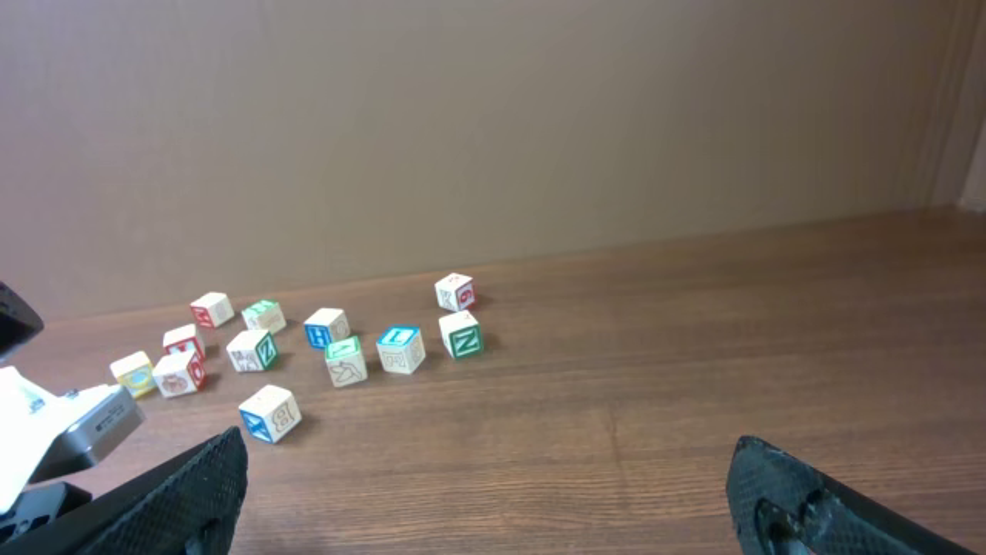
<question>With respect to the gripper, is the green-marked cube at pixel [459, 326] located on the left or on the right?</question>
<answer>In the photo, the green-marked cube at pixel [459, 326] is found to the left of the gripper.</answer>
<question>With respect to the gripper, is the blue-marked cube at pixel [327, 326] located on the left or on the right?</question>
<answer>In the photo, the blue-marked cube at pixel [327, 326] is found to the left of the gripper.</answer>
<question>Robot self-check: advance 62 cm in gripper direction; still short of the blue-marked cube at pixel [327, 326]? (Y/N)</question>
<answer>N</answer>
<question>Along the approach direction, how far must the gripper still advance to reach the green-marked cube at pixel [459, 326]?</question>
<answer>The approach depth from the fingertips to the green-marked cube at pixel [459, 326] is about 12.6 in.</answer>
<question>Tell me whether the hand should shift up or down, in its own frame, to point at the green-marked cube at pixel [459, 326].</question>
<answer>In the gripper's frame, pointing straight at the green-marked cube at pixel [459, 326] requires the gripper to move down.</answer>
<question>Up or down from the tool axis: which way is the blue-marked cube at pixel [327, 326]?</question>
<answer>In gripper coordinates, the vertical direction toward the blue-marked cube at pixel [327, 326] is down.</answer>
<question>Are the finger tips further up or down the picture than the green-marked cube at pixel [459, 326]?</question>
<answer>The finger tips are further down in the picture.</answer>
